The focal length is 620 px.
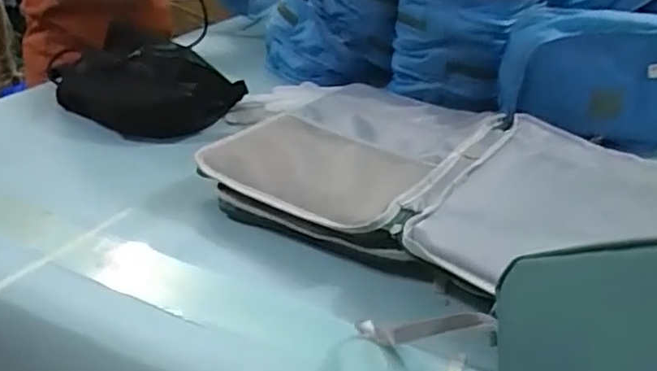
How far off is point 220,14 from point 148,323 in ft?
3.129

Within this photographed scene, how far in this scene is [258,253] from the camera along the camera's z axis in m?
0.576

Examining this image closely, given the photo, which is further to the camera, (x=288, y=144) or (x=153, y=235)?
(x=288, y=144)

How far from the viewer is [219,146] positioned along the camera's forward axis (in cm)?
64.8

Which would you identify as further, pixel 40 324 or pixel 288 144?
pixel 288 144

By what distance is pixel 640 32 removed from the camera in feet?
2.221

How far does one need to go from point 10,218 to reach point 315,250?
291mm

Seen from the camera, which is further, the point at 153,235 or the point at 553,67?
the point at 553,67

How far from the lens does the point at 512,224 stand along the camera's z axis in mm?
535

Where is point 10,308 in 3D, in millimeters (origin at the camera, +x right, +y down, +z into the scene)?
(-247, 95, 498)

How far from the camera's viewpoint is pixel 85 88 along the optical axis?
81.0cm

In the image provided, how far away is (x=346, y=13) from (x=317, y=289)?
1.662ft

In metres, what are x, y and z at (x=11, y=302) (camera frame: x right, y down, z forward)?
(-0.247, 0.091, 0.500)

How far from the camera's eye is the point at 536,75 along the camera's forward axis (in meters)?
0.717

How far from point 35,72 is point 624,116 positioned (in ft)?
3.272

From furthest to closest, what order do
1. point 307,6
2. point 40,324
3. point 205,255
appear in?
point 307,6 → point 205,255 → point 40,324

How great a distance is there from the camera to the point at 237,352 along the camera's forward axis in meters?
0.469

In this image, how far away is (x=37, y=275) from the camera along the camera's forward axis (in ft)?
1.733

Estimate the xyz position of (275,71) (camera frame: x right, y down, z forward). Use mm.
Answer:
(-81, -177, 961)

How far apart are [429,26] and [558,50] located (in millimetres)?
179

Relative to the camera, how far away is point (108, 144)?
73.7cm

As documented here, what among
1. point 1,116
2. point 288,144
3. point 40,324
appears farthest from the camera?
point 1,116

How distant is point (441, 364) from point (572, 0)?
1.869ft
